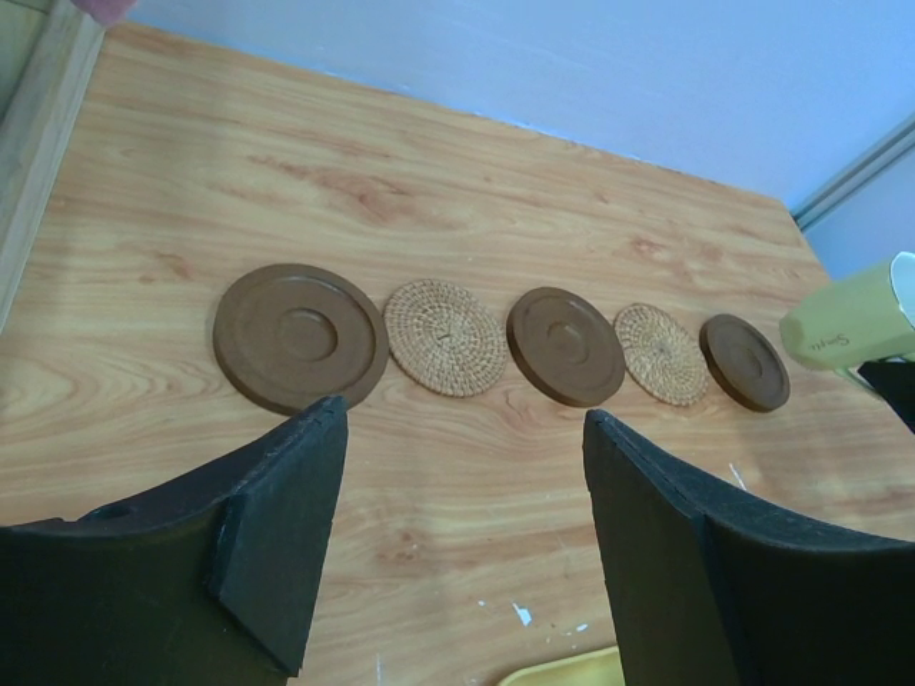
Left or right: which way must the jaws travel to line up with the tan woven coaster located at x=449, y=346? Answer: left
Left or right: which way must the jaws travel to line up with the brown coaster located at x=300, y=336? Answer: left
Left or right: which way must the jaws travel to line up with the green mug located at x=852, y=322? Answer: right
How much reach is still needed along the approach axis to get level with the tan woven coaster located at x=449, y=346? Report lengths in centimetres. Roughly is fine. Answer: ~18 centimetres
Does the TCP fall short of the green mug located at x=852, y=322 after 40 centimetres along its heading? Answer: no
